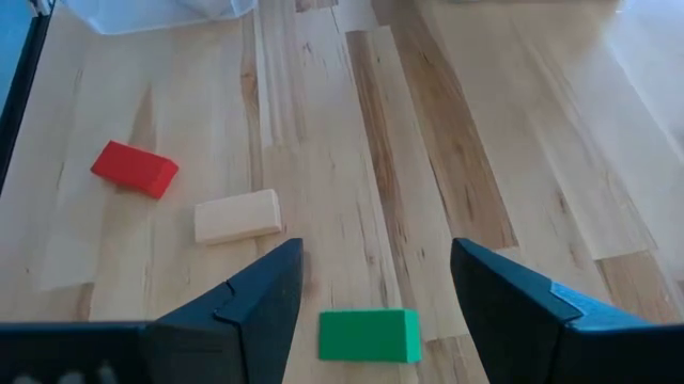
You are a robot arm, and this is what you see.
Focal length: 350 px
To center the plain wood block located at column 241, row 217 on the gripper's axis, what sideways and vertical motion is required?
Shift 9.0cm left and 5.0cm down.
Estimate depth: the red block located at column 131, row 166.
Its depth is about 27.7cm.
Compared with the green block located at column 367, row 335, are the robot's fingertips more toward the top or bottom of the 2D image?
The robot's fingertips are closer to the top edge than the green block located at column 367, row 335.
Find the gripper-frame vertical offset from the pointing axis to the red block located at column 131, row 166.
Move 2.2cm down.
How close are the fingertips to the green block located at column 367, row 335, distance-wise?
I estimate 12.4cm.
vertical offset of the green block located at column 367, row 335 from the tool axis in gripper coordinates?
The gripper should go 10.1cm down.
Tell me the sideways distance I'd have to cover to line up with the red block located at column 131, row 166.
18.6cm left.
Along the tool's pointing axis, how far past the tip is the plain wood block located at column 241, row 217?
About 13.4cm.
